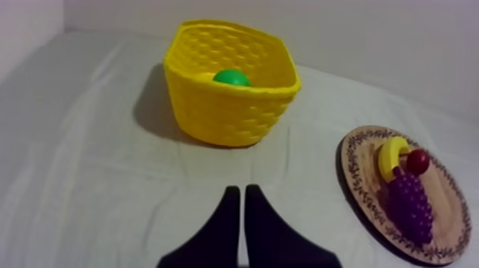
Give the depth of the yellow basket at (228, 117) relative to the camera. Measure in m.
I'd estimate 0.359 m.
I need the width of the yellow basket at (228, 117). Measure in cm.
Best guess: 17.3 cm.
